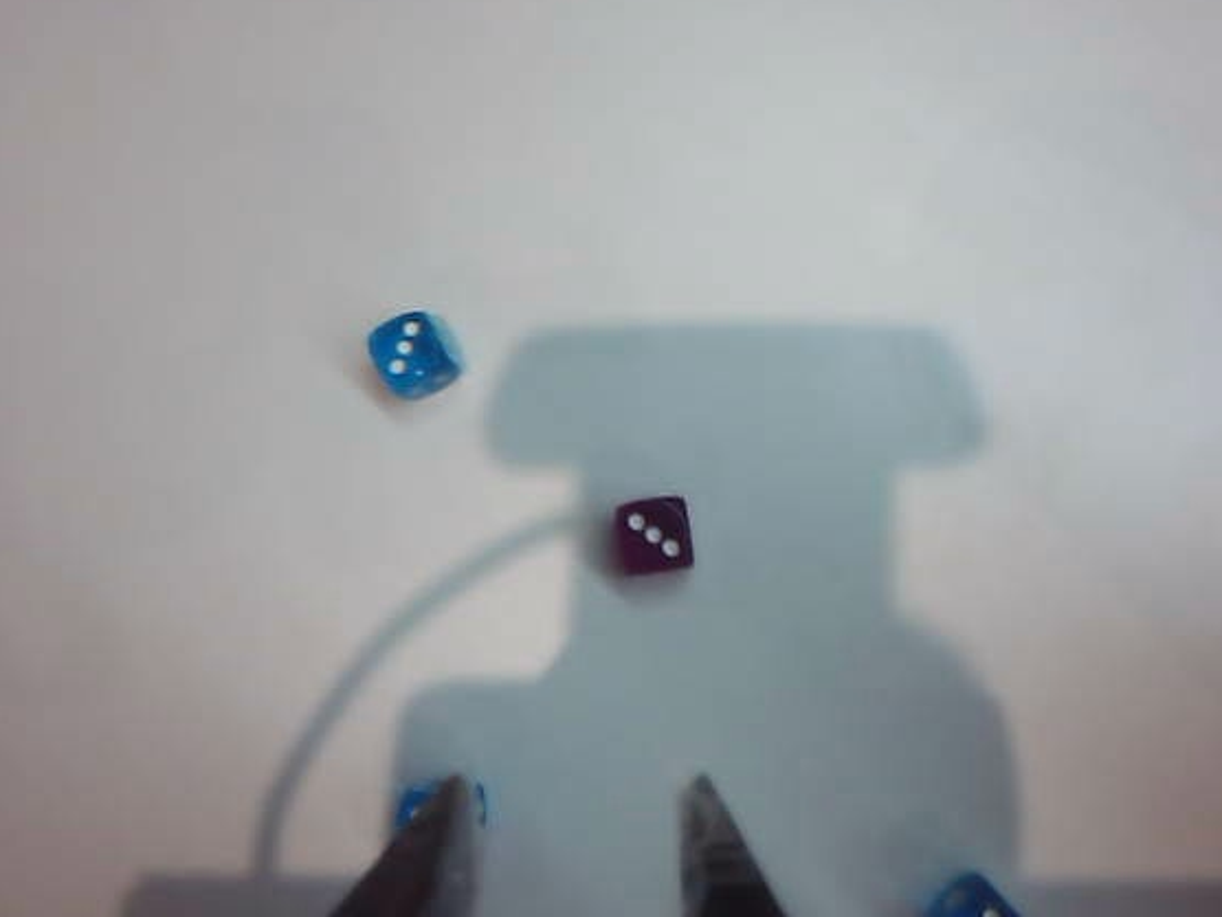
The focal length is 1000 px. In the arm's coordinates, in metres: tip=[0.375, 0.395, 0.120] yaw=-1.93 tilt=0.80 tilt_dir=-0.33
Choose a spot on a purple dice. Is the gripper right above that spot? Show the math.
Purple dice: pixel (651, 526)
Spot straight below the gripper: (635, 718)
Error right in the picture ≈ 0.003 m
Error up in the picture ≈ 0.030 m
Picture right, in the arm's axes = (cos(yaw), sin(yaw)) = (cos(-1.93), sin(-1.93)) = (-0.352, -0.936)
Picture up, in the arm's axes = (-sin(yaw), cos(yaw)) = (0.936, -0.352)
Move = error right × picture right + error up × picture up = 0.003 × (-0.352, -0.936) + 0.030 × (0.936, -0.352) = (0.027, -0.013) m
Goal = tip + move = (0.375, 0.395) + (0.027, -0.013) = (0.402, 0.382) m
Distance to move = √(0.027² + (-0.013)²) = 0.030 m
Lined up (within 0.02 m)? 0.030 ≥ 0.02, so no
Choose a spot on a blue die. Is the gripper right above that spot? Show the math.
Blue die: pixel (418, 357)
Spot straight below the gripper: (635, 718)
Error right in the picture ≈ -0.038 m
Error up in the picture ≈ 0.058 m
Picture right, in the arm's axes = (cos(yaw), sin(yaw)) = (cos(-1.93), sin(-1.93)) = (-0.352, -0.936)
Picture up, in the arm's axes = (-sin(yaw), cos(yaw)) = (0.936, -0.352)
Move = error right × picture right + error up × picture up = -0.038 × (-0.352, -0.936) + 0.058 × (0.936, -0.352) = (0.068, 0.015) m
Goal = tip + move = (0.375, 0.395) + (0.068, 0.015) = (0.443, 0.410) m
Distance to move = √(0.068² + 0.015²) = 0.070 m
Lined up (within 0.02 m)? 0.070 ≥ 0.02, so no
